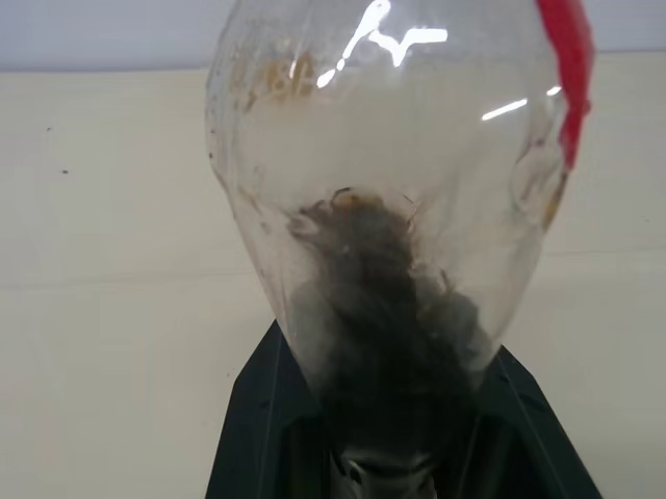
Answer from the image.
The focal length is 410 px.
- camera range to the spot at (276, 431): 0.060 m
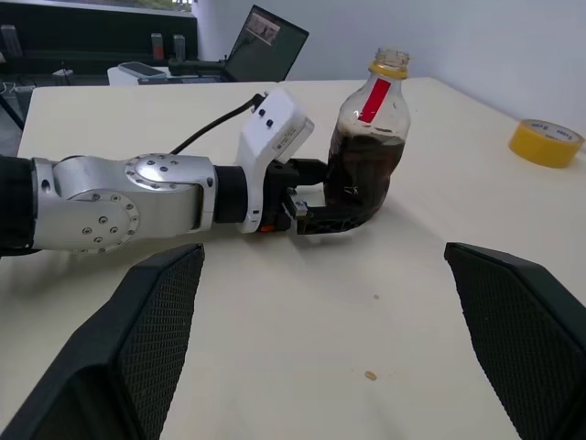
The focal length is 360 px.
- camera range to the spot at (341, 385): 0.234 m
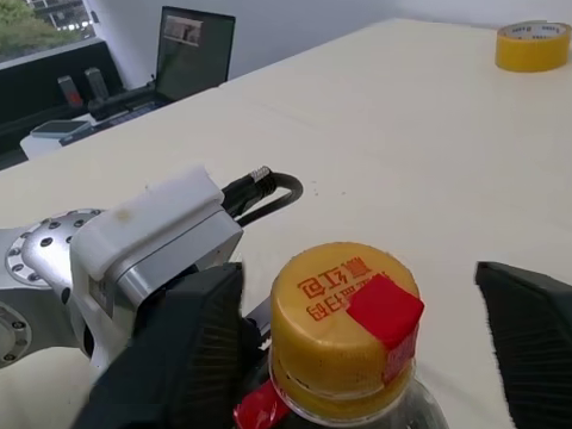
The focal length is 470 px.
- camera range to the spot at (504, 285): 0.091 m
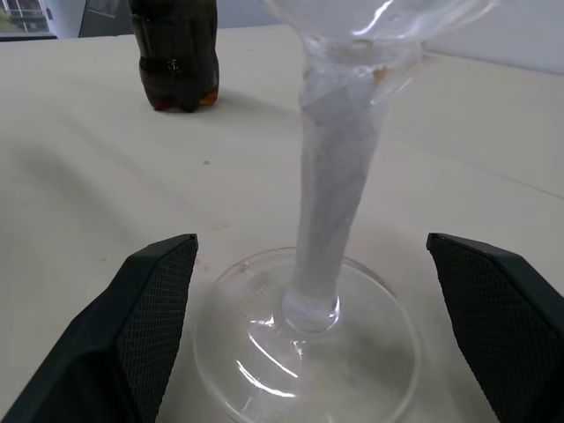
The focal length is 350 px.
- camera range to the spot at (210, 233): 0.158 m
